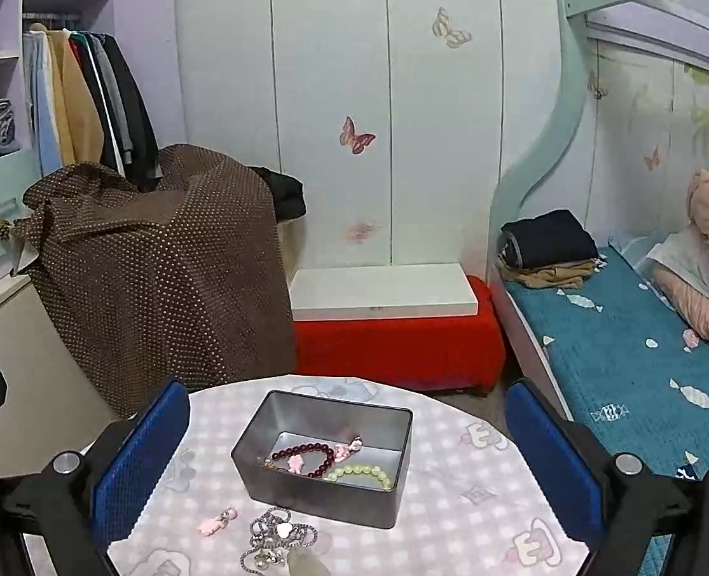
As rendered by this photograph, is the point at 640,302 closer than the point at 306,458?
No

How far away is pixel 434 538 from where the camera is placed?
28.6 cm

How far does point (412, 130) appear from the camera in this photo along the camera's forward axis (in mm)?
1261

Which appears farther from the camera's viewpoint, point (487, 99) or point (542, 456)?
point (487, 99)

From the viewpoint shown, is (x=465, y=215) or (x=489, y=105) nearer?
(x=489, y=105)

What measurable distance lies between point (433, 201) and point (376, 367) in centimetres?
61.8

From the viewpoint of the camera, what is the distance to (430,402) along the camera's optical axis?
0.438 m

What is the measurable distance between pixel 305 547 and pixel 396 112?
126.7cm

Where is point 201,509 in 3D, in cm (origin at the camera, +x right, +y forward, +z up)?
(-14.6, 31.7, -21.7)

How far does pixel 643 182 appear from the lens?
4.083 feet

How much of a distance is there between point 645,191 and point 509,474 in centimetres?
150.8

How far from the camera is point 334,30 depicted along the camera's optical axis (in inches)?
43.55

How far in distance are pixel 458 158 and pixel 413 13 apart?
53.9cm

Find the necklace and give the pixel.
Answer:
(283, 548)

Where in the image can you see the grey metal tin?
[325,500]

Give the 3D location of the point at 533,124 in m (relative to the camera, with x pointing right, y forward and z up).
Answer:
(0.644, 1.212, 0.574)

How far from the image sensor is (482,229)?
4.634ft

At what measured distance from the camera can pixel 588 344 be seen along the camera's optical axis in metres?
0.912

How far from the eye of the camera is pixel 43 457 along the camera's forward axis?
676 mm
